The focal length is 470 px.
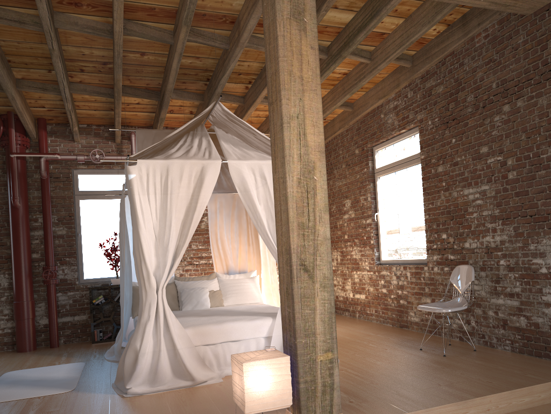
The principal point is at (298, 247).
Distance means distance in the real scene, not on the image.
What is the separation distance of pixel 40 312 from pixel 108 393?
3.60 metres

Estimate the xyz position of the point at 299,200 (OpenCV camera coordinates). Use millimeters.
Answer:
(4, -306, 3073)

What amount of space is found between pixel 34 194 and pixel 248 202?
426cm

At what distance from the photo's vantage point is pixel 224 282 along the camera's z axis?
6.64 m

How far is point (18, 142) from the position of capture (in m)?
6.77

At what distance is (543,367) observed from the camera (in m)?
4.17

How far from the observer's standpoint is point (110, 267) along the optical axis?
7.57 metres

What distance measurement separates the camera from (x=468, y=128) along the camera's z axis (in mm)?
5200

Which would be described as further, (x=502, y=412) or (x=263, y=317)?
(x=263, y=317)

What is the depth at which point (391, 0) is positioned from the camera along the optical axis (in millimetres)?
4281

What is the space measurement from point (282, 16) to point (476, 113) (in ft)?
9.29

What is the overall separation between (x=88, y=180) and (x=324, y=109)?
3.86m

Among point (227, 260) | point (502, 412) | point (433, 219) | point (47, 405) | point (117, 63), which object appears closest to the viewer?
point (502, 412)

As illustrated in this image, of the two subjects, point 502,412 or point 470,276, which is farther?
point 470,276

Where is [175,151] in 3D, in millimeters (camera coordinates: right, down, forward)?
(-1221, -948, 4677)

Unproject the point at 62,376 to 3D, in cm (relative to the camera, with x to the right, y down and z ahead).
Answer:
(-250, 136, 502)

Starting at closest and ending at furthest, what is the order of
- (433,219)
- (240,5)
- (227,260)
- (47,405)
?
(47,405) → (240,5) → (433,219) → (227,260)

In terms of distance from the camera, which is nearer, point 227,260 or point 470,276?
point 470,276

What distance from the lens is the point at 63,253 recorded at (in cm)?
726

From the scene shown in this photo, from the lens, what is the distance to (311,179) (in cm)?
311

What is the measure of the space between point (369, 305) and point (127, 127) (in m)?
4.82

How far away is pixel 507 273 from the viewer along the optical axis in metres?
4.80

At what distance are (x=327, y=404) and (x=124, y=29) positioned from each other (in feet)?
13.1
